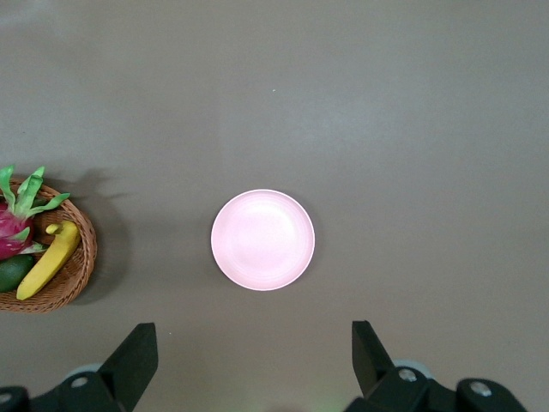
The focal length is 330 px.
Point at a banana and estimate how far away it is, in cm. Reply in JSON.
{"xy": [65, 242], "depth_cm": 59.5}
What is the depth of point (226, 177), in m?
0.644
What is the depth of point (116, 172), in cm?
64.3
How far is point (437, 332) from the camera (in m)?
0.684
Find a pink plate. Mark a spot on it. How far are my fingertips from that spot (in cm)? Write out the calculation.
Where the fingertips would meet: pixel (254, 328), depth ≈ 16.4 cm
Pink plate: pixel (262, 232), depth ≈ 64.8 cm
Ahead = object depth − fingertip depth = 64.8 − 16.4 = 48.4 cm
Right of the fingertips ≈ -1.7 cm
Down from the fingertips ≈ -1.2 cm
Straight-line distance = √(ahead² + right² + down²) = √(48.4² + (-1.7)² + (-1.2)²) = 48.4 cm
